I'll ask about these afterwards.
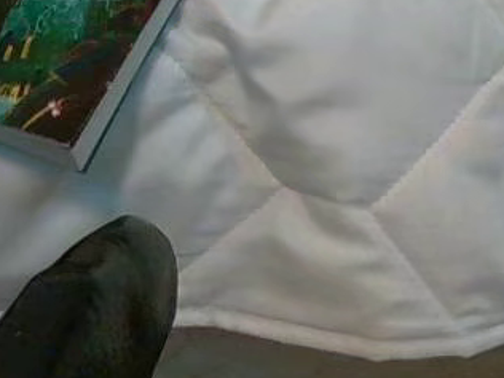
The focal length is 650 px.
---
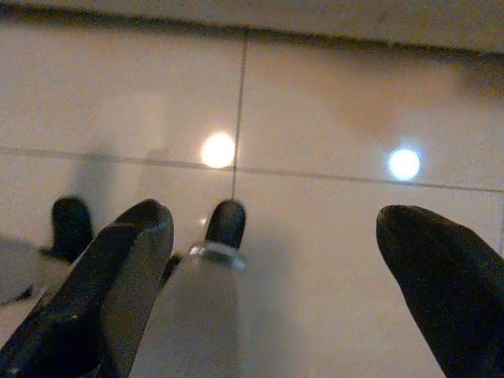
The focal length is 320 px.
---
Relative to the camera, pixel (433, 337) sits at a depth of 0.078 meters.
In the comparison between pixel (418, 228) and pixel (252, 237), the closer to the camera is pixel (418, 228).
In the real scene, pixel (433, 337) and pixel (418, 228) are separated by 0.027 meters, point to point.
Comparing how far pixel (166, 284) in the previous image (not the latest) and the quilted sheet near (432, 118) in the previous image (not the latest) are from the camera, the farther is the quilted sheet near (432, 118) in the previous image (not the latest).
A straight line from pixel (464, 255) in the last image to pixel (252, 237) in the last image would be 0.557 meters long.
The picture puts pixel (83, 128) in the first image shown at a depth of 0.199 meters.
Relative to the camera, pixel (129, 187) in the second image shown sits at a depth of 0.613 meters.
